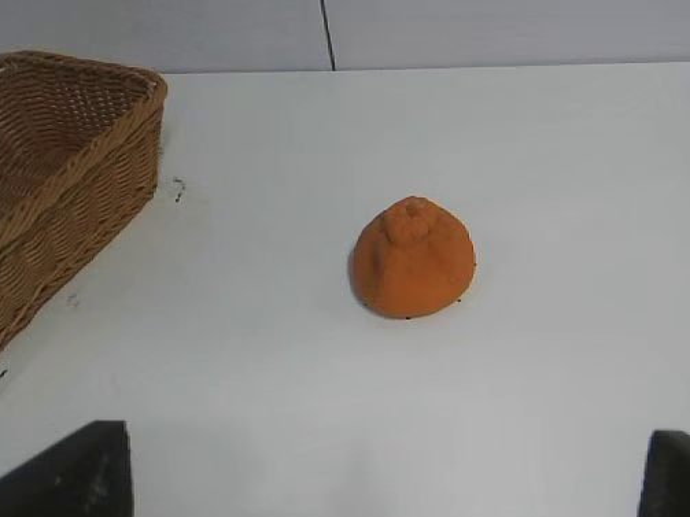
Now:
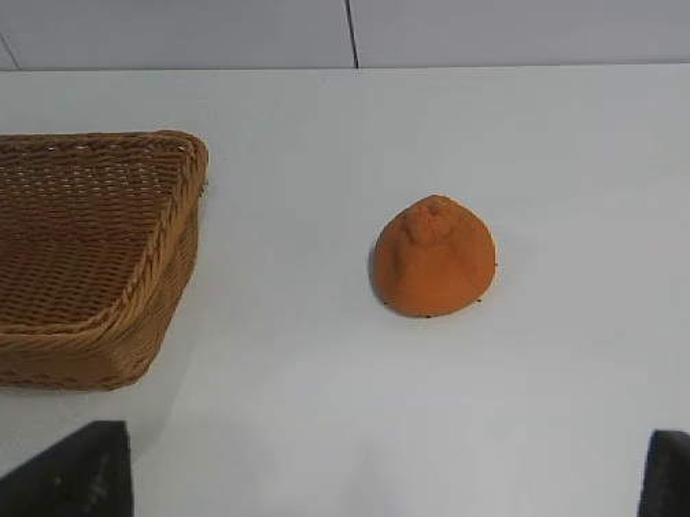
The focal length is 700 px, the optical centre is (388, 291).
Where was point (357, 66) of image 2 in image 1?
[334, 68]
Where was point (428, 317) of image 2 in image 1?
[409, 318]
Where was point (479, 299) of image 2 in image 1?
[459, 299]
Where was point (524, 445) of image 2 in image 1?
[506, 445]
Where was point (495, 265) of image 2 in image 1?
[475, 265]
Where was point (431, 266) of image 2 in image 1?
[410, 267]
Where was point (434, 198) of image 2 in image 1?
[411, 199]
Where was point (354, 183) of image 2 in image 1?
[332, 184]
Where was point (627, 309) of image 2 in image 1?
[606, 307]
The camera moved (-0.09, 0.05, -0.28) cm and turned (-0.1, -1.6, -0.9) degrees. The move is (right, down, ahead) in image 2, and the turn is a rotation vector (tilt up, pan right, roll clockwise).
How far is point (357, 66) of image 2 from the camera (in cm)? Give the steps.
In image 1: (334, 68)
Lens distortion: small
With the camera's turn undone = (334, 68) rotated by (0.1, 1.6, 0.9) degrees = (357, 66)
Parallax in x = 357 - 357 = 0 px, too small to triangulate
Estimated depth ≈ 70.9 cm
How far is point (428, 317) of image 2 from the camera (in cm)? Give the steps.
In image 1: (409, 318)
Lens distortion: small
With the camera's turn undone = (409, 318) rotated by (0.1, 1.6, 0.9) degrees = (428, 317)
Parallax in x = 428 - 428 = 0 px, too small to triangulate
Estimated depth ≈ 46.9 cm
